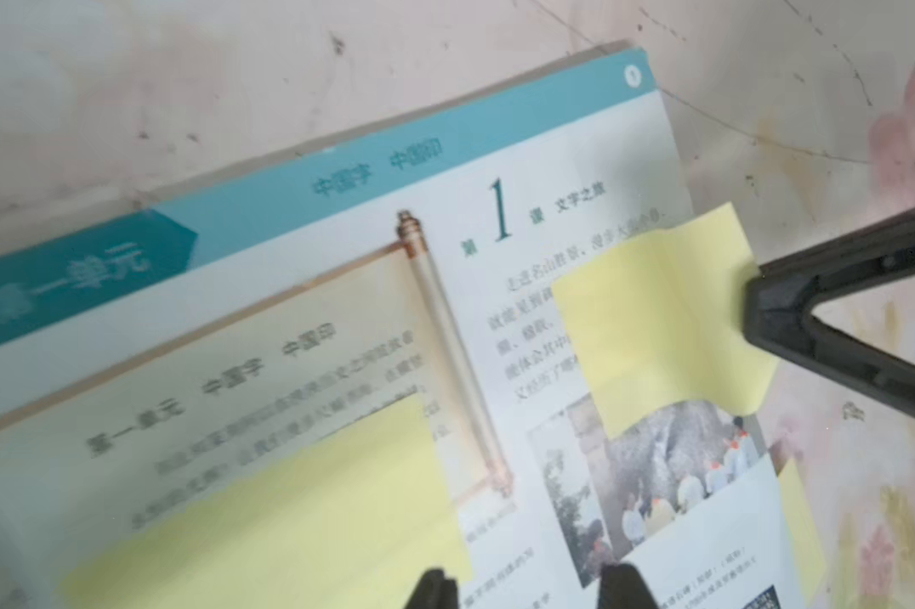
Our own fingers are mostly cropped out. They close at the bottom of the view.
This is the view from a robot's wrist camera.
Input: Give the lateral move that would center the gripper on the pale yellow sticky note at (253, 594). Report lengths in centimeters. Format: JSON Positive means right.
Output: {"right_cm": -6.1}
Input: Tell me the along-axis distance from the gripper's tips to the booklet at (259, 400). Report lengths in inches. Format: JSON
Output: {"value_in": 1.5}
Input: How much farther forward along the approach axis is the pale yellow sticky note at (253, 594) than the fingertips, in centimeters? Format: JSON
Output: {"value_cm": 2.0}
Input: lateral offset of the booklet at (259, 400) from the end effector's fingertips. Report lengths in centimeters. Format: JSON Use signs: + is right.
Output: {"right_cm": -5.9}
